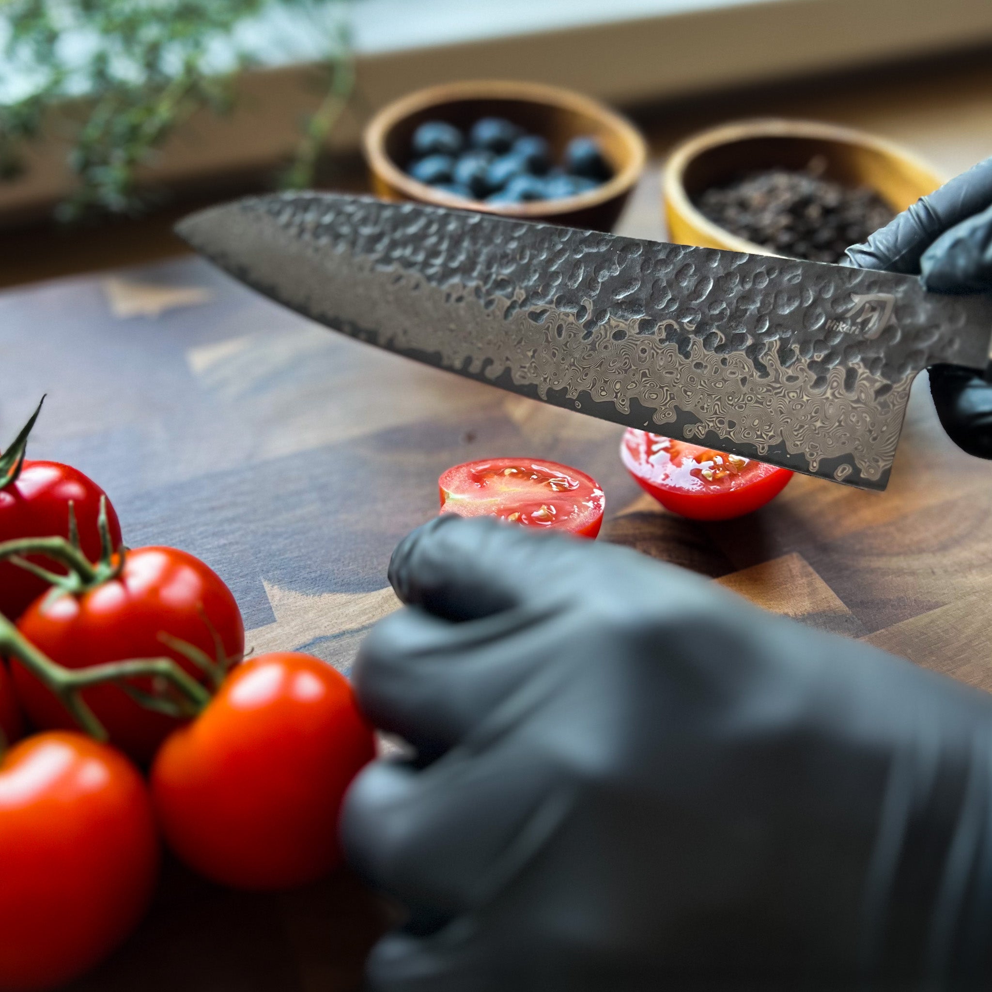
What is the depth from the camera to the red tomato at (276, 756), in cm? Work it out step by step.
Edge pixels: (264, 654), (264, 888)
Real size across the line of sight ≈ 4.8 cm
Apparent size = 888 - 654 = 234 px
Focal length ≈ 1540 px
Depth = focal length · real size / apparent size = 1540 · 4.8 / 234 = 31.6 cm
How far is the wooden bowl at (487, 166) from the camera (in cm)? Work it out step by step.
Edge pixels: (365, 127), (644, 168)
Real size across the line of sight ≈ 9.4 cm
Apparent size = √((644 - 365)² + (168 - 127)²) = 282 px
Depth = focal length · real size / apparent size = 1540 · 9.4 / 282 = 51.3 cm
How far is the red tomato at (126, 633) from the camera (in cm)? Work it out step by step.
Edge pixels: (10, 660), (239, 659)
Real size across the line of sight ≈ 4.9 cm
Apparent size = √((239 - 10)² + (660 - 659)²) = 229 px
Depth = focal length · real size / apparent size = 1540 · 4.9 / 229 = 33.0 cm
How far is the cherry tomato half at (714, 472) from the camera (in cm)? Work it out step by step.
Edge pixels: (619, 446), (783, 488)
Real size across the line of sight ≈ 4.4 cm
Apparent size = √((783 - 619)² + (488 - 446)²) = 169 px
Depth = focal length · real size / apparent size = 1540 · 4.4 / 169 = 40.1 cm
